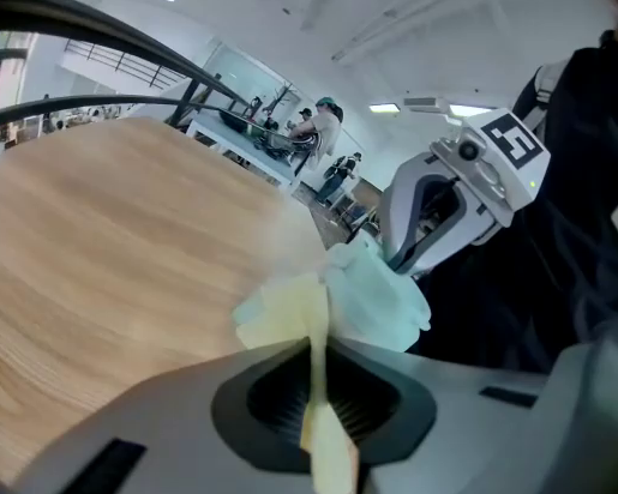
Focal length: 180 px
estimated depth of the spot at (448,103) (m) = 1.99
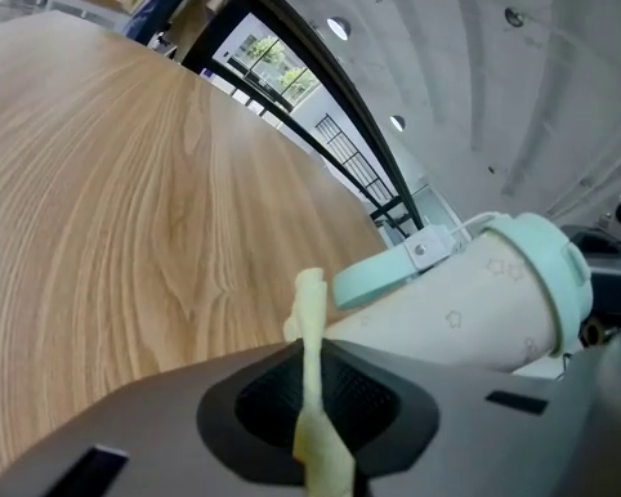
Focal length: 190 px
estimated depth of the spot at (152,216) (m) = 0.11
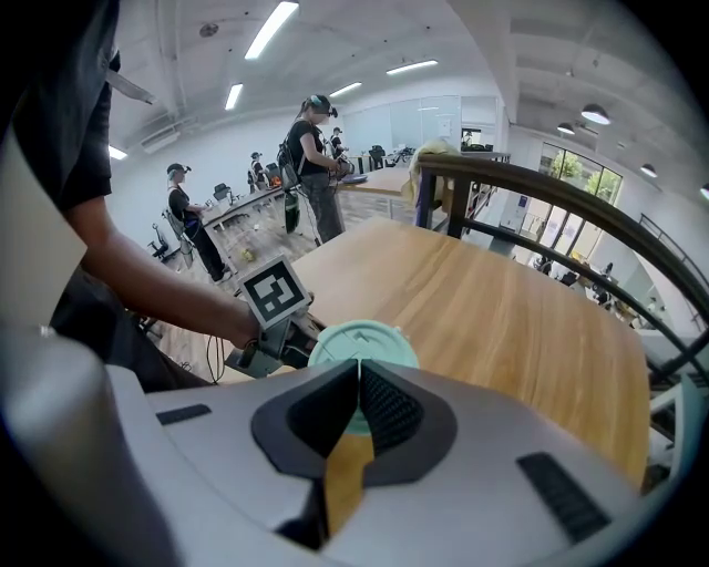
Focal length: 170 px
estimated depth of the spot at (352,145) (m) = 4.52
